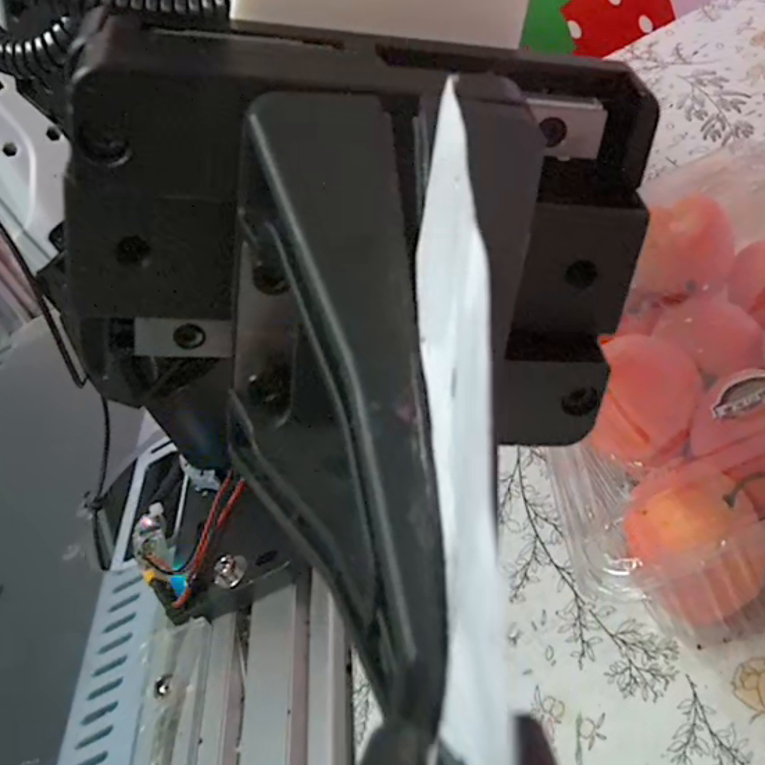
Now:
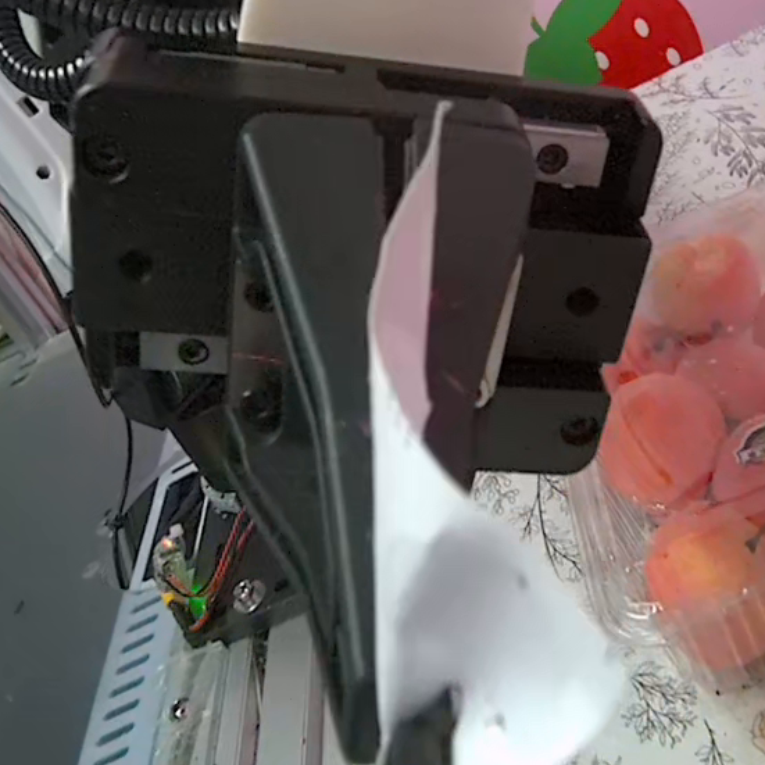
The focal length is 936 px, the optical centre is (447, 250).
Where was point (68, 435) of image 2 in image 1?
[44, 419]
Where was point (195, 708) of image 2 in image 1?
[178, 684]
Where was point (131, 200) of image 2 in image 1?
moved
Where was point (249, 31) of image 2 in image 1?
moved
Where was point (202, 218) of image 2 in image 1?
moved
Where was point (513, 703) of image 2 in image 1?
moved
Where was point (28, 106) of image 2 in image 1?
out of view
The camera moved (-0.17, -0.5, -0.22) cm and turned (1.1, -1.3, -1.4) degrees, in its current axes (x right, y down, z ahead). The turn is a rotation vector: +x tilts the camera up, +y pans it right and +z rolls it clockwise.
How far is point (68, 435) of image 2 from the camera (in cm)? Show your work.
Same point in image 1: (44, 419)
Lens distortion: small, but non-square pixels can throw off triangulation
Depth ≈ 63.7 cm
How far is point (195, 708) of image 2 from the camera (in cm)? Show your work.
Same point in image 1: (178, 684)
Lens distortion: small, but non-square pixels can throw off triangulation
Depth ≈ 39.8 cm
